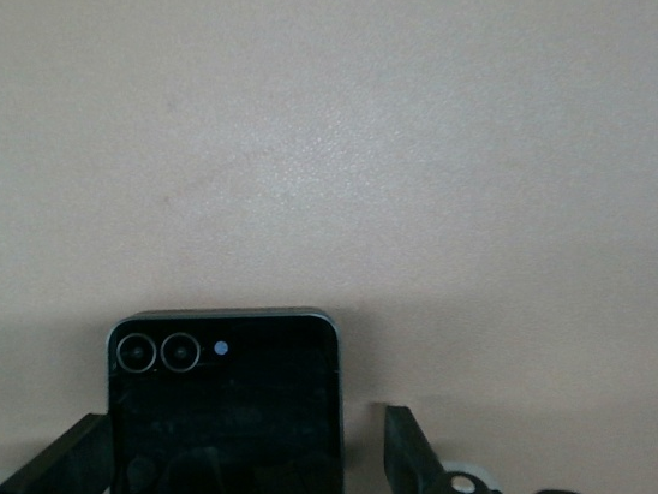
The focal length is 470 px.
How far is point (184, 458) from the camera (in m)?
0.138
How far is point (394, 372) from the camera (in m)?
0.155
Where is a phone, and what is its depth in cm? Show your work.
Position in the image: (223, 398)
Edges: (111, 420), (341, 416)
Span in pixels = √((341 − 111)² + (420 − 416)²) = 230 px
True span ≈ 6.9 cm
Depth = focal length × true span ÷ span in pixels = 470 × 6.9 ÷ 230 = 14.1 cm
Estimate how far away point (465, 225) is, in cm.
15.6
